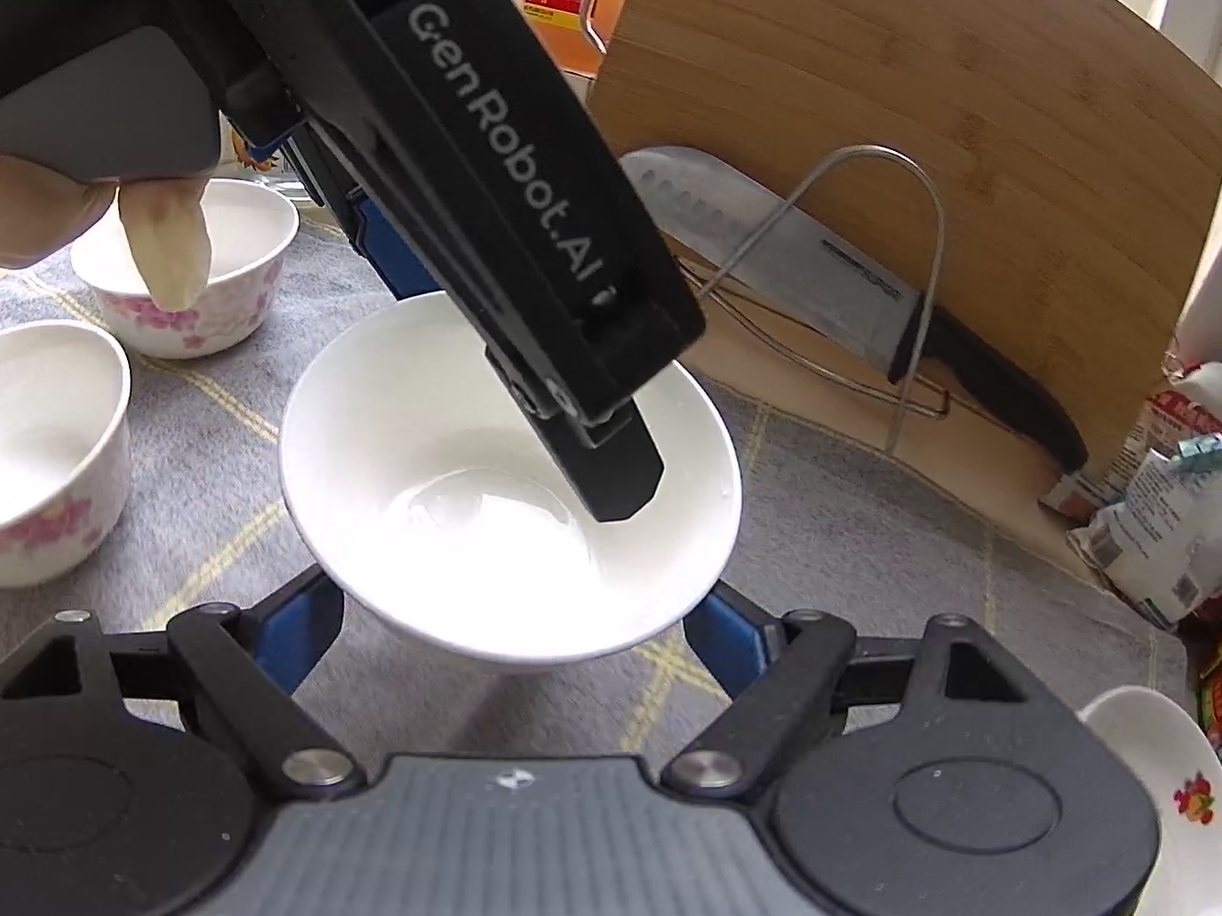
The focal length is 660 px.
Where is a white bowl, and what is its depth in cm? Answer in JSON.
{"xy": [421, 489], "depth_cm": 16.2}
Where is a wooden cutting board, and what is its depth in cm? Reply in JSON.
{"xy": [811, 3], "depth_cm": 25.8}
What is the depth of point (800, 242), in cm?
29.3
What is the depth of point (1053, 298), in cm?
25.2
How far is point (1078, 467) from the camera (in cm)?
25.0
